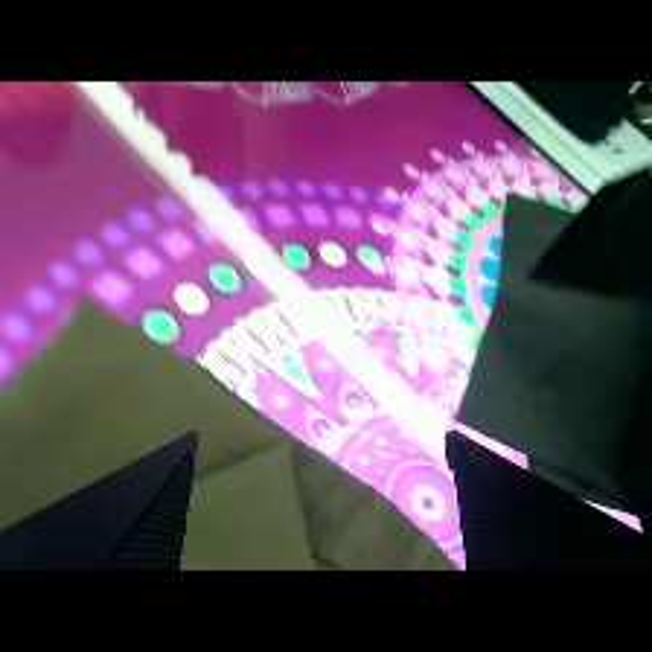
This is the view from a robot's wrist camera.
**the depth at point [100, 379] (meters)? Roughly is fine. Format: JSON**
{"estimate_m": 0.42}

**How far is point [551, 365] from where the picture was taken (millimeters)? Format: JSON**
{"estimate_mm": 528}

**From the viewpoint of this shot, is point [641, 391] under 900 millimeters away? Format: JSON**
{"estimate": true}

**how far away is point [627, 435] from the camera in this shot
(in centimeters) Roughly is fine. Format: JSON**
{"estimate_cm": 51}

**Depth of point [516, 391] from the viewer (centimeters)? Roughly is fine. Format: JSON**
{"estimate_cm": 51}

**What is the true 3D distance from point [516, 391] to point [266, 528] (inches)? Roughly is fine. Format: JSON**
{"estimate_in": 9}

